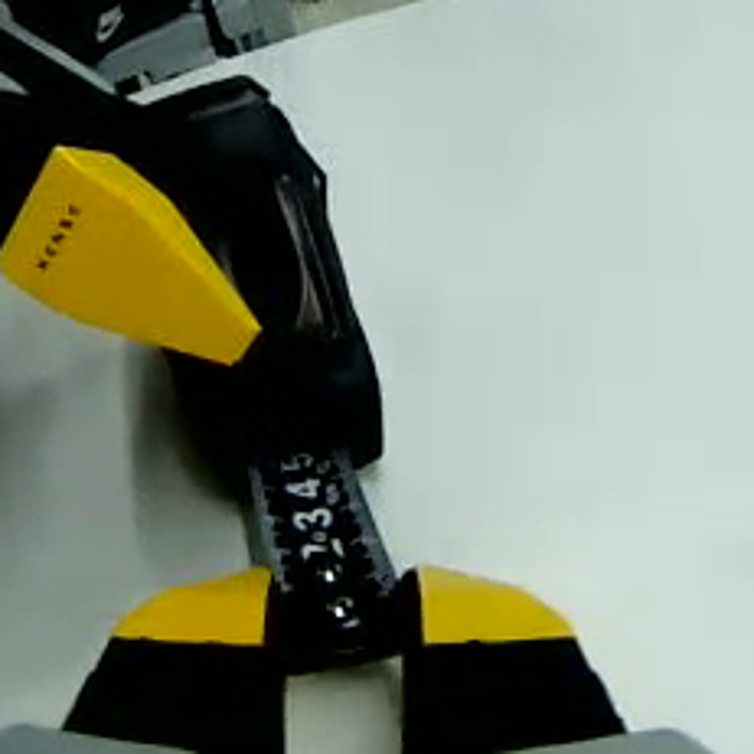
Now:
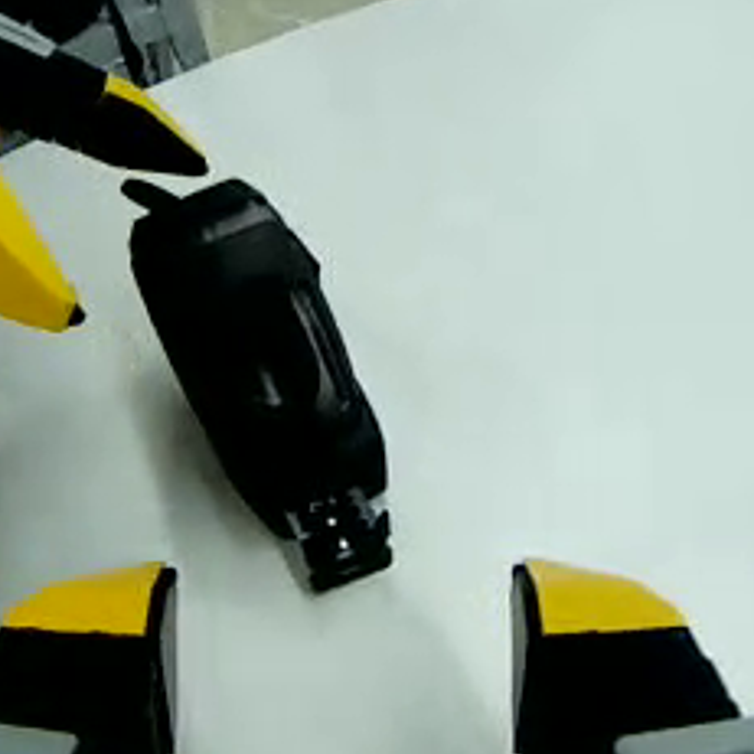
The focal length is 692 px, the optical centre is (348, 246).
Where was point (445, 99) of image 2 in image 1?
[520, 73]
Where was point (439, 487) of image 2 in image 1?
[443, 465]
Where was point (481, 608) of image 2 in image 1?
hidden
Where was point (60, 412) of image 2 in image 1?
[53, 352]
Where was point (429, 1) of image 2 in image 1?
out of view
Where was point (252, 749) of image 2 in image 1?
hidden
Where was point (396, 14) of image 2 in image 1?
[482, 0]
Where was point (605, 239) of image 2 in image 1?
[679, 209]
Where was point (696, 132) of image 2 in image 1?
out of view
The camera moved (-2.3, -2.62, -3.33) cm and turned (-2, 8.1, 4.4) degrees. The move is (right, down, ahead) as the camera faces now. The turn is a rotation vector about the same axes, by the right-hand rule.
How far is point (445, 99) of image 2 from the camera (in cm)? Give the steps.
Same point in image 1: (520, 73)
Lens distortion: too large to triangulate
Estimated depth ≈ 40.7 cm
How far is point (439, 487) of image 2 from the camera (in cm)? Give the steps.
Same point in image 1: (443, 465)
Lens distortion: too large to triangulate
Estimated depth ≈ 19.6 cm
